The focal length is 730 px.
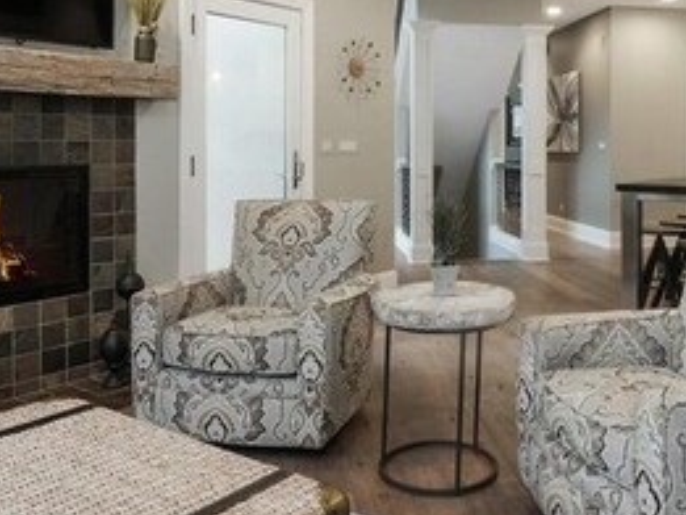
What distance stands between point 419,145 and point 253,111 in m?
2.80

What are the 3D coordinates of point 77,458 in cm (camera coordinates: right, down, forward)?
(-55, 41, 174)

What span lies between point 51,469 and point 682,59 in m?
7.76

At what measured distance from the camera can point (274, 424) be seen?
2832 mm

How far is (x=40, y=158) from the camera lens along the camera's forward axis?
3.63 m

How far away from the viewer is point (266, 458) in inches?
114

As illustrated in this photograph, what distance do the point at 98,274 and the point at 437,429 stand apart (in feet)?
6.31

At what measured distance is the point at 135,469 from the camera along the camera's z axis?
168 centimetres

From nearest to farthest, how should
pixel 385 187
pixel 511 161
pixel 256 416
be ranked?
pixel 256 416 → pixel 385 187 → pixel 511 161

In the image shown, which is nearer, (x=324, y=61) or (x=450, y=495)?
(x=450, y=495)

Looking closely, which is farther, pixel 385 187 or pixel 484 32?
pixel 484 32

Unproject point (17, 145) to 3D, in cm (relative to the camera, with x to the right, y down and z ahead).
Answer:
(-145, -54, 354)

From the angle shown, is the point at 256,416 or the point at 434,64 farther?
the point at 434,64

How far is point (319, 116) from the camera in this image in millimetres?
4969

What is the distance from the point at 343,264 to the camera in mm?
3250

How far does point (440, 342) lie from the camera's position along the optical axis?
4.34 meters

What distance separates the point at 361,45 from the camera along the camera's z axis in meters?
5.18

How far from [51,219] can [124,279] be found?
444mm

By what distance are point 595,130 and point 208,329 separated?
6.48 metres

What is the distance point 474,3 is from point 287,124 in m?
3.17

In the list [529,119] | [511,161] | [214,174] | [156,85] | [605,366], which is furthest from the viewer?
[511,161]

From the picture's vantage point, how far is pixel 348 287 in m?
2.96

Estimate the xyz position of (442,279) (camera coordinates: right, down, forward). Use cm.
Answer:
(36, 7, 254)
